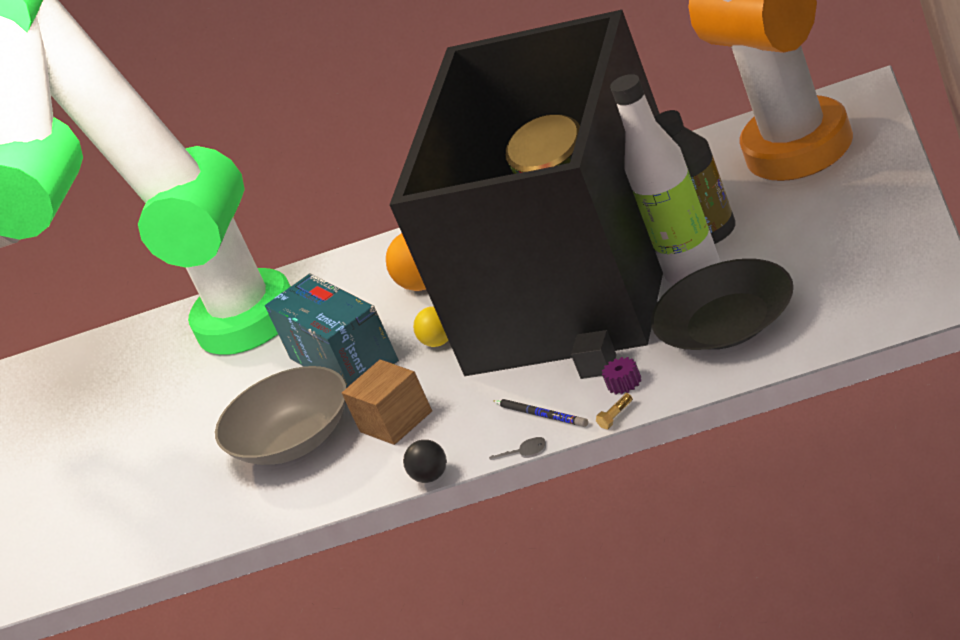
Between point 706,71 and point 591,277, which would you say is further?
point 706,71

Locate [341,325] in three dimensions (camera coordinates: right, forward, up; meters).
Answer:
(-0.144, 2.654, -0.006)

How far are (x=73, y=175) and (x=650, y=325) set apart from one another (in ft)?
2.026

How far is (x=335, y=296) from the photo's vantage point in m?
2.706

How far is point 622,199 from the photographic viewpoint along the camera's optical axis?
2573 millimetres

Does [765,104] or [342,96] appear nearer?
[765,104]

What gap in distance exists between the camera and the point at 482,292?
2568mm

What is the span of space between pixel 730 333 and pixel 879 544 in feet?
2.759

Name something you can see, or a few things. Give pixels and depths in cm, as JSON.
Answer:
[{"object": "ball", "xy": [424, 461], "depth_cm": 248.2}, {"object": "cube", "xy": [592, 353], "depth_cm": 253.9}]

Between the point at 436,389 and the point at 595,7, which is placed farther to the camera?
the point at 595,7

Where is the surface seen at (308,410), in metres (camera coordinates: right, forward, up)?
(-0.180, 2.679, -0.095)

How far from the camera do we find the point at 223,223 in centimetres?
275.4

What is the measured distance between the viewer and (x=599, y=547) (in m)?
3.471

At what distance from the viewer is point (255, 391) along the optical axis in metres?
2.691

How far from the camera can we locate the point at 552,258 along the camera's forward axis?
8.290ft

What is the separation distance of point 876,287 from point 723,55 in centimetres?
197.8

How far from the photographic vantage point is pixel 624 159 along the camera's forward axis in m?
2.603

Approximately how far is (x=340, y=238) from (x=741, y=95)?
726mm
